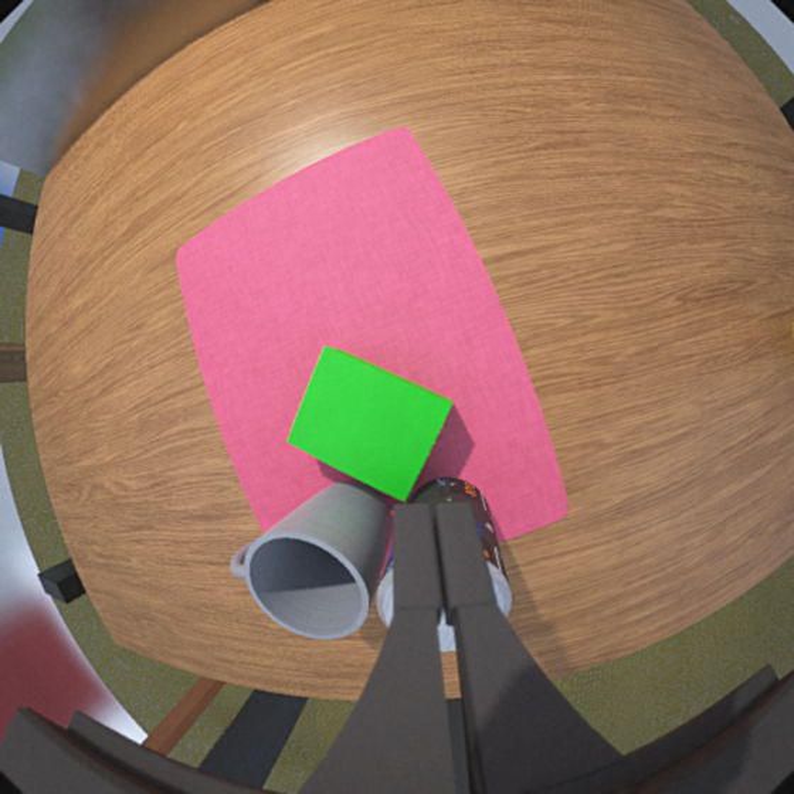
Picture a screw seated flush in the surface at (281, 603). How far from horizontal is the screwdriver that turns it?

0 deg

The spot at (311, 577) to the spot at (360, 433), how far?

11.8 cm

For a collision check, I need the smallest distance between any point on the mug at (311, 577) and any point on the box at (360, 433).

1.4 cm

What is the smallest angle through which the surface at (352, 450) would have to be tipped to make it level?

0 deg

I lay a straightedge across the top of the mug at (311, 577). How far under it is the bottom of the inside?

10.0 cm

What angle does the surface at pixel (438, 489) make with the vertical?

0 deg

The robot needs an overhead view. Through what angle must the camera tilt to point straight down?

9 deg

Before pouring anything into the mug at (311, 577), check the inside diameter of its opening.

7.1 cm

